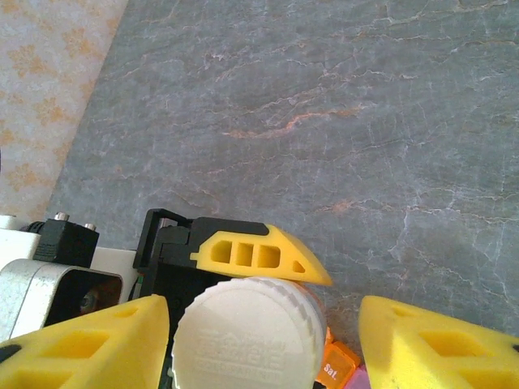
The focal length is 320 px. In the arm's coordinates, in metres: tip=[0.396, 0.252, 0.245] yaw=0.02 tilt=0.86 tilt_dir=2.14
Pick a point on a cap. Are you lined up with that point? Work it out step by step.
Cap: at (247, 332)
Where the gripper would land, going straight down: (264, 311)
Error right in the picture ≈ -0.001 m
Error up in the picture ≈ -0.005 m
Picture right, in the arm's axes = (cos(yaw), sin(yaw)) = (cos(0.02), sin(0.02)) = (1.000, 0.020)
Picture up, in the arm's axes = (-sin(yaw), cos(yaw)) = (-0.020, 1.000)
Move = error right × picture right + error up × picture up = -0.001 × (1.000, 0.020) + (-0.005) × (-0.020, 1.000) = (-0.001, -0.005) m
Goal = tip + move = (0.396, 0.252) + (-0.001, -0.005) = (0.395, 0.247) m
Distance to move = √((-0.001)² + (-0.005)²) = 0.005 m
Lined up (within 0.02 m)? 0.005 < 0.02, so yes
